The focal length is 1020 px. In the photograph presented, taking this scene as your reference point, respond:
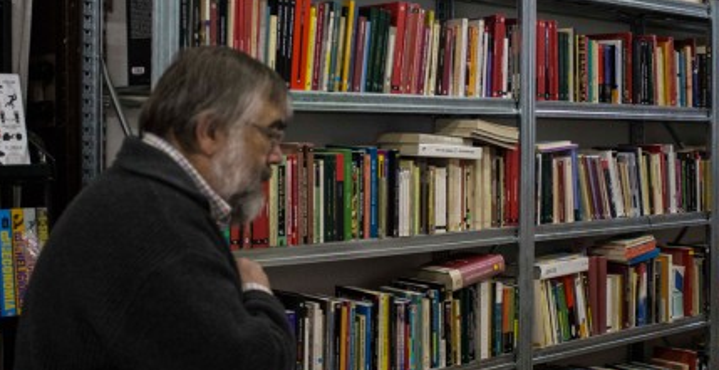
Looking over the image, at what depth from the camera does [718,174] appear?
3.97 metres

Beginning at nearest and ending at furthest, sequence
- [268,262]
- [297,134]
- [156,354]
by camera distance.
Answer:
1. [156,354]
2. [268,262]
3. [297,134]

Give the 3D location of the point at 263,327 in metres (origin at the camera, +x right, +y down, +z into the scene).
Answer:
(-0.14, 0.21, 1.51)

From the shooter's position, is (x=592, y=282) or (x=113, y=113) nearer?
(x=113, y=113)

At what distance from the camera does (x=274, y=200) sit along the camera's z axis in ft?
8.60

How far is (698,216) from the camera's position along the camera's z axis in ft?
12.9

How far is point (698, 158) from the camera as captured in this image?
3.92 metres

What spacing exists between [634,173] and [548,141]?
0.33 m

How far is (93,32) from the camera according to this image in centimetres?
248

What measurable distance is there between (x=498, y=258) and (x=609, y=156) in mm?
681

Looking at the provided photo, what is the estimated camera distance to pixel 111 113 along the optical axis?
8.84 feet

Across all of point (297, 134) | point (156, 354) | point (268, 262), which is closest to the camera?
point (156, 354)

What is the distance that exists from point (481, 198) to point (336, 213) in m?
0.58

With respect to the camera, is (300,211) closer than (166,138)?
No

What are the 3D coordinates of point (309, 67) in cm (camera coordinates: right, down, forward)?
(-13, -31, 269)

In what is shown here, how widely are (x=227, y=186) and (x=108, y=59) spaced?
1.20 m

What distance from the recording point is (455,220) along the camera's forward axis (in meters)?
3.05

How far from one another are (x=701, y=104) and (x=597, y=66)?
71 cm

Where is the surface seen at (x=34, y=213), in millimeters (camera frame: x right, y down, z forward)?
(-716, 64, 2294)

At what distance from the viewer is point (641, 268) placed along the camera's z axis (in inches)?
145

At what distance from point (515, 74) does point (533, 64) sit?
7 centimetres

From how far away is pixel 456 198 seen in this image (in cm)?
305
